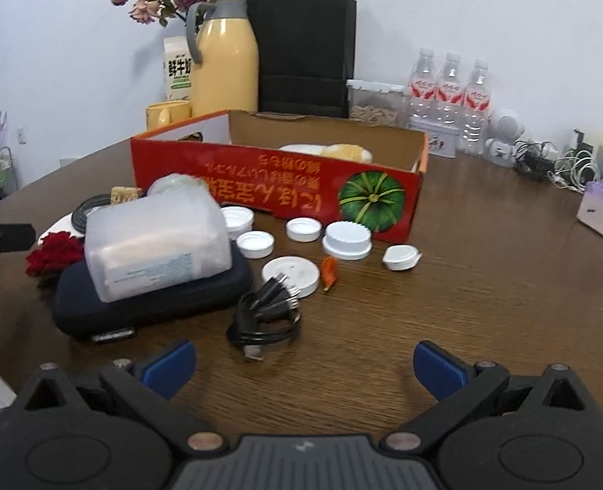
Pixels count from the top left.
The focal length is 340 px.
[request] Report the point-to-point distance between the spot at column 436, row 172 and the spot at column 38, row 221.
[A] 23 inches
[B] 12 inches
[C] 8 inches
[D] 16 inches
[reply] A
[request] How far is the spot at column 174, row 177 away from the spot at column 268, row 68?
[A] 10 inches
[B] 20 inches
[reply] B
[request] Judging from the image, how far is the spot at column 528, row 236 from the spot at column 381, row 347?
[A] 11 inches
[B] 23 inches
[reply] A
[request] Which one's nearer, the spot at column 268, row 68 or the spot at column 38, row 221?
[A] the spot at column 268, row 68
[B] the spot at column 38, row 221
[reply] B
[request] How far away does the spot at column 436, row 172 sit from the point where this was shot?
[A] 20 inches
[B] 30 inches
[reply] A
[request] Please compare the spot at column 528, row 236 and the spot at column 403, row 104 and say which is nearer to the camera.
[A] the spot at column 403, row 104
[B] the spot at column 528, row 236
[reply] B
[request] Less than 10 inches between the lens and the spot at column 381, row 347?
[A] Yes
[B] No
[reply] A
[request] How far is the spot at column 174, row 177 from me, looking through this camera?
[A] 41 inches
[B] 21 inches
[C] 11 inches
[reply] C
